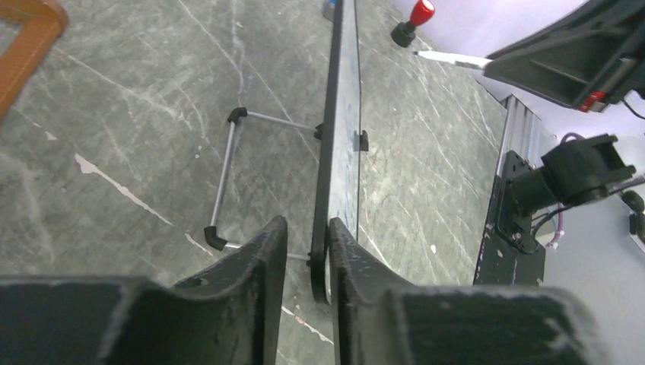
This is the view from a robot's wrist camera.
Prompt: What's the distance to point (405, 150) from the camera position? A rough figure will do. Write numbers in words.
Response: forty-eight centimetres

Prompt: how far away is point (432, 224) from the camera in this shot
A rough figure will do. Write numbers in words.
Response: forty-four centimetres

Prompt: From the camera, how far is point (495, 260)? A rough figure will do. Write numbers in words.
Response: forty-seven centimetres

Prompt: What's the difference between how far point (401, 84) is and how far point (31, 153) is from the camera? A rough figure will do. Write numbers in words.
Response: twenty-eight centimetres

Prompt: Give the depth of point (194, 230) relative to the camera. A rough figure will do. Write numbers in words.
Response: thirty centimetres

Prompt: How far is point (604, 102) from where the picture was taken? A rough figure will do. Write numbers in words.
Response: twenty-six centimetres

